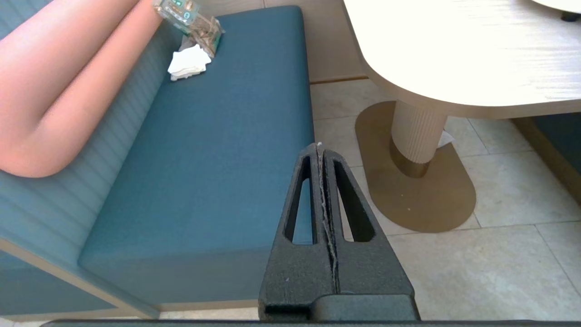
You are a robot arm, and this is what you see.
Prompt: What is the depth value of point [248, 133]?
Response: ~79.7 centimetres.

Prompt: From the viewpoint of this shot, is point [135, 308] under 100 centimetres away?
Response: Yep.

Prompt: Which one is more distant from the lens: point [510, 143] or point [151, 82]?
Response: Point [510, 143].

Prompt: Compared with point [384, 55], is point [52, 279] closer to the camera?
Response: Nope.

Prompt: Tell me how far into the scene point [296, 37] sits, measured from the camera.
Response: ~113.2 centimetres.

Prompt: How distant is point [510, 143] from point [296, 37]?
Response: ~101.5 centimetres.

